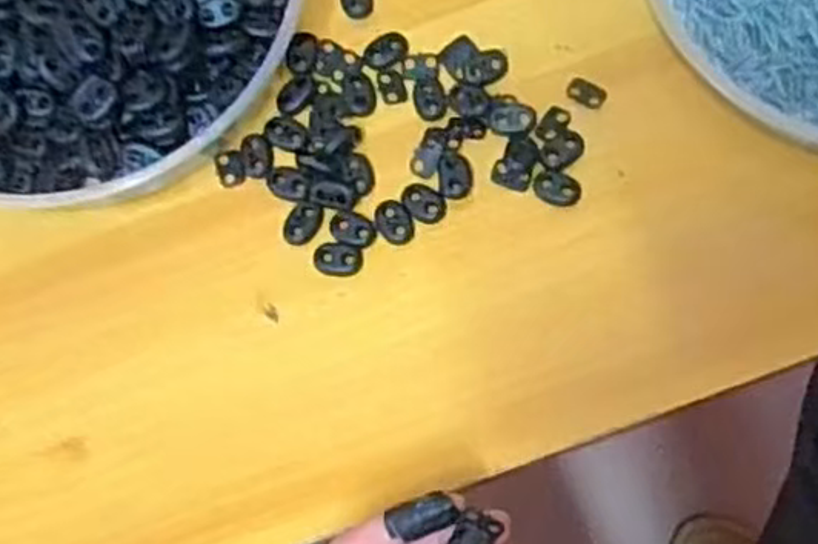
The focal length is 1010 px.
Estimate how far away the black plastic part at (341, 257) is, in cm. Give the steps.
Endpoints: (312, 259), (364, 259)
True size ≈ 2.3 cm
Size in pixels = 364 - 312 = 52 px
Depth = focal length · true size / size in pixels = 1010 · 2.3 / 52 = 44.7 cm
